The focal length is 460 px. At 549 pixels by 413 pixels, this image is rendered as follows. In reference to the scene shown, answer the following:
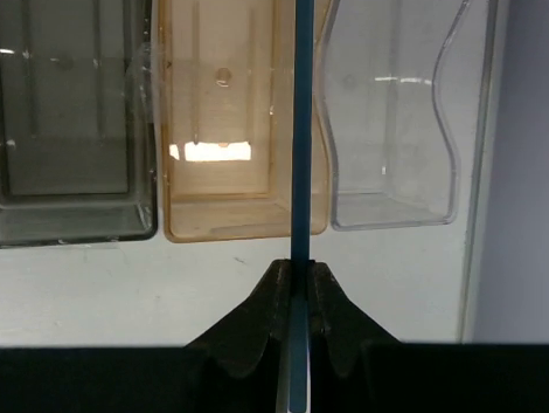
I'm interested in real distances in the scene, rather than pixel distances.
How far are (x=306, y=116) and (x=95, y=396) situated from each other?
0.10 m

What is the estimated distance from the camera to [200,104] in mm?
264

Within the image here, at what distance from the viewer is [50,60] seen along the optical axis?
236 mm

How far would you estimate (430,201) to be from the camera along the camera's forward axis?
330 millimetres

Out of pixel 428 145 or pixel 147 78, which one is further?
pixel 428 145

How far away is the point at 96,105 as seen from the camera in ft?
0.81

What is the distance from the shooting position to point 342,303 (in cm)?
10.2

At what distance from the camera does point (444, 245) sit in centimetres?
34.2

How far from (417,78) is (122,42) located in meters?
0.19

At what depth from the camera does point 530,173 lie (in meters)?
0.35

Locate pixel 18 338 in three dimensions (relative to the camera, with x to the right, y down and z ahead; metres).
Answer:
(-0.140, 0.072, 0.258)

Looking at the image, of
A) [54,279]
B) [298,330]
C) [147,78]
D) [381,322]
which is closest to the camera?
[298,330]

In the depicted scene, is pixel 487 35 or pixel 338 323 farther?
pixel 487 35

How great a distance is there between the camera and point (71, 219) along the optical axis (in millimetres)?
226

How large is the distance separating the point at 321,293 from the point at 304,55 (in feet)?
0.20

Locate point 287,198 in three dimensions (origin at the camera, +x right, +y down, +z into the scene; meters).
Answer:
(0.009, -0.005, 0.287)

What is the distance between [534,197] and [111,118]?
307mm

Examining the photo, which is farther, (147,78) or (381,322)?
(381,322)

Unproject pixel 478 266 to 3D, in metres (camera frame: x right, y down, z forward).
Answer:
(0.169, 0.049, 0.371)

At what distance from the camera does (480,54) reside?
0.32 metres

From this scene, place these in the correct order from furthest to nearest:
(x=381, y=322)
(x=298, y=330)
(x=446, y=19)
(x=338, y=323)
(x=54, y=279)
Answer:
(x=381, y=322)
(x=446, y=19)
(x=54, y=279)
(x=298, y=330)
(x=338, y=323)

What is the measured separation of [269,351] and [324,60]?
0.763ft

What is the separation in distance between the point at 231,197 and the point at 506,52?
0.25 m
